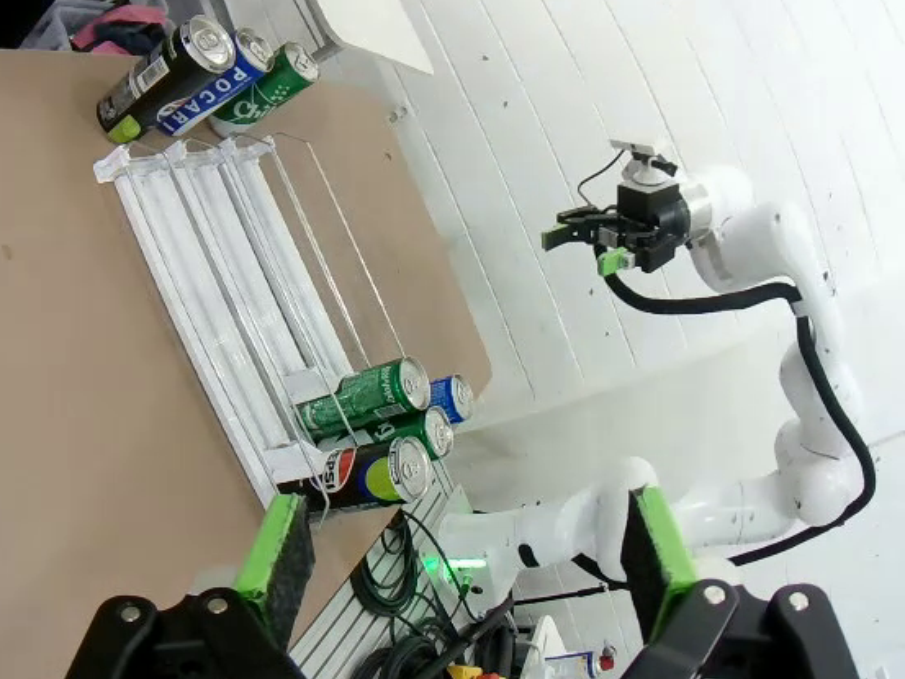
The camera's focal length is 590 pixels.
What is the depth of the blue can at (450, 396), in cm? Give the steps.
Physical size ≈ 4.7 cm
Edges: (445, 378), (459, 422)
Apparent size = √((459 - 445)² + (422 - 378)²) = 46 px
Depth = focal length × physical size / apparent size = 590 × 4.7 / 46 = 60.3 cm
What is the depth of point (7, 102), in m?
0.402
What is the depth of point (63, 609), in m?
0.327
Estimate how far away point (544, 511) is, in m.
0.950
